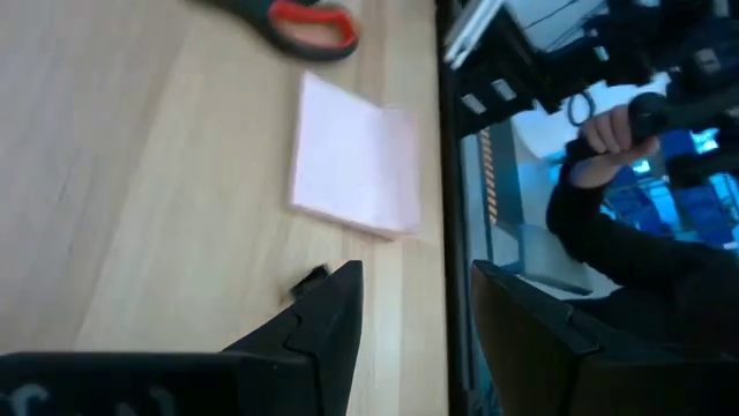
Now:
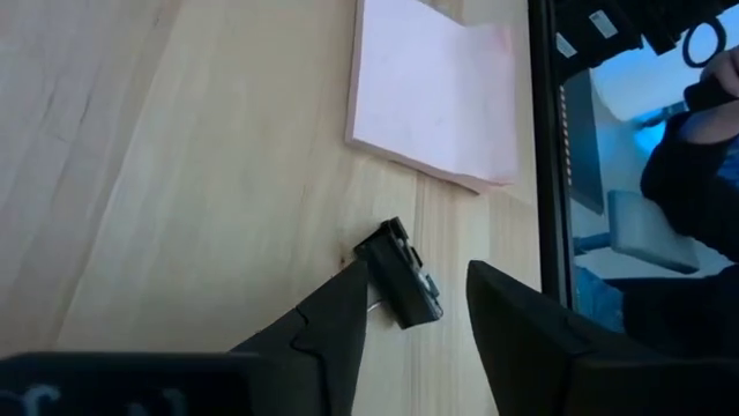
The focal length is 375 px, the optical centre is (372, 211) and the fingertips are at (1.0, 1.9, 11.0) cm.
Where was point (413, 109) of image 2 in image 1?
[340, 177]
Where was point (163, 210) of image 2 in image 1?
[147, 265]
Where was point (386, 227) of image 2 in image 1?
[316, 272]
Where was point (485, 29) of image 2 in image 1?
[397, 112]
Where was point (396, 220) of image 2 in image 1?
[324, 266]
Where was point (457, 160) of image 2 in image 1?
[374, 215]
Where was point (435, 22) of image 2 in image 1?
[358, 108]
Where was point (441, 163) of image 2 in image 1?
[362, 218]
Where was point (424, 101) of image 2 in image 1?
[348, 170]
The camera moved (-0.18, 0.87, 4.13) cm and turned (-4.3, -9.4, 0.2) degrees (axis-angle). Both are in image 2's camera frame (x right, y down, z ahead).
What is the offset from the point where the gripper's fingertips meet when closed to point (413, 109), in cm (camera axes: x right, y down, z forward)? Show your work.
Match in image 1: (340, 177)
Lens distortion: small
With the camera's turn undone = (340, 177) rotated by (4.3, 9.4, -0.2) degrees = (402, 148)
Disparity in y = 148 - 109 = 39 px
Pixels from centre = 148 - 211 = -63 px
Depth = (focal length * move down - pixels from centre * move ahead) / disparity = (375 * 0.87 - (-63) * 4.13) / 39 = (326.25 - (-260.19)) / 39 = 586.44 / 39 = 15.0 cm
Right of the camera = (x - centre x) * depth / focal length = (413 - 372) * 15.0 / 375 = 1.6 cm
Down from the camera = (y - centre y) * depth / focal length = (109 - 211) * 15.0 / 375 = -4.1 cm
Offset = (right, down, depth) - fingertips = (1.6, -4.1, 15.0) - (1.0, 1.9, 11.0) = (0.6, -6.0, 4.0) cm
Is that point where the fingertips would close? no
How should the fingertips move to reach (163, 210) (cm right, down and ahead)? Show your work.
Match in image 1: (147, 265)
Lens distortion: small
With the camera's turn undone = (147, 265) rotated by (4.3, 9.4, -0.2) degrees = (225, 234)
Disparity in x = 225 - 163 = 62 px
Pixels from centre = 225 - 372 = -147 px
Depth = (focal length * move right - pixels from centre * move ahead) / disparity = (375 * (-0.18) - (-147) * 4.13) / 62 = (-67.5 - (-607.11)) / 62 = 539.61 / 62 = 8.7 cm
Right of the camera = (x - centre x) * depth / focal length = (163 - 372) * 8.7 / 375 = -4.8 cm
Down from the camera = (y - centre y) * depth / focal length = (210 - 211) * 8.7 / 375 = 0.0 cm
Offset = (right, down, depth) - fingertips = (-4.8, 0.0, 8.7) - (1.0, 1.9, 11.0) = (-5.8, -1.9, -2.3) cm
Is that point where the fingertips would close? no
